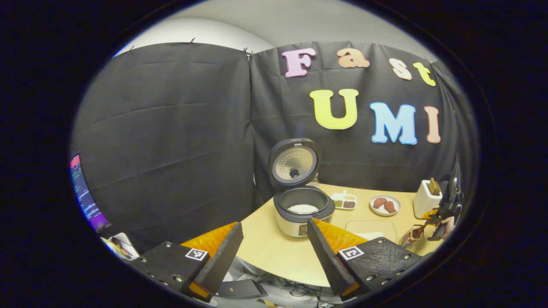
**Question:** distance the surface at (273, 177) and the surface at (335, 123)
**Answer:** 64.5 centimetres

**Question:** How far does the surface at (319, 78) lie from the point of view of this shot?
**Answer:** 82.9 centimetres

**Question:** Guess how far the surface at (273, 177) is from the lens.
**Answer:** 60.9 centimetres

